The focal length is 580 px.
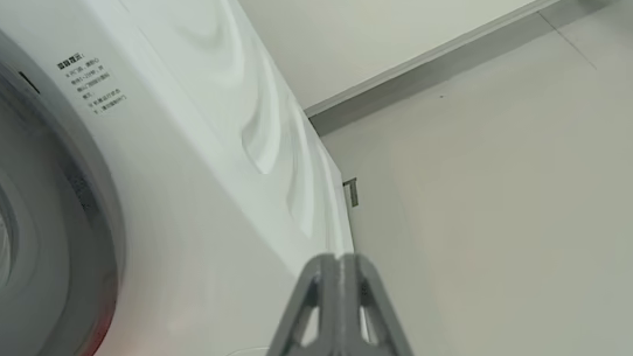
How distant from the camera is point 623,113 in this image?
772 mm

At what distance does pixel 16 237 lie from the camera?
0.49 meters

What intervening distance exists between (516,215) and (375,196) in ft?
0.81

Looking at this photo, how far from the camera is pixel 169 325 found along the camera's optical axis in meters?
0.53

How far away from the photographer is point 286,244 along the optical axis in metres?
0.53

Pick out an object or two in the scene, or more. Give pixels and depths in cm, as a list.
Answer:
- door (71, 186): 41.0 cm

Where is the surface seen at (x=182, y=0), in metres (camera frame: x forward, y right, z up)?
(0.604, -0.134, 0.175)

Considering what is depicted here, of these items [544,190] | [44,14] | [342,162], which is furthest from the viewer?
[342,162]

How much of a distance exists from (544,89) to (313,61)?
38.9cm

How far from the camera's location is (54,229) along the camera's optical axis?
452mm

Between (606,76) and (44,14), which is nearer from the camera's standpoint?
(44,14)

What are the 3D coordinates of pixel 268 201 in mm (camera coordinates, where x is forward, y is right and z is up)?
(540, -46, -23)

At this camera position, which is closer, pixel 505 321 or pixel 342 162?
pixel 505 321

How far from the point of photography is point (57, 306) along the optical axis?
487 millimetres

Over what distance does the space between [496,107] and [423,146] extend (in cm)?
12.9

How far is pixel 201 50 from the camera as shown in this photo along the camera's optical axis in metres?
0.58

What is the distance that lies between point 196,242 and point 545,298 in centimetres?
37.1

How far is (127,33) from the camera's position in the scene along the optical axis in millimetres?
424
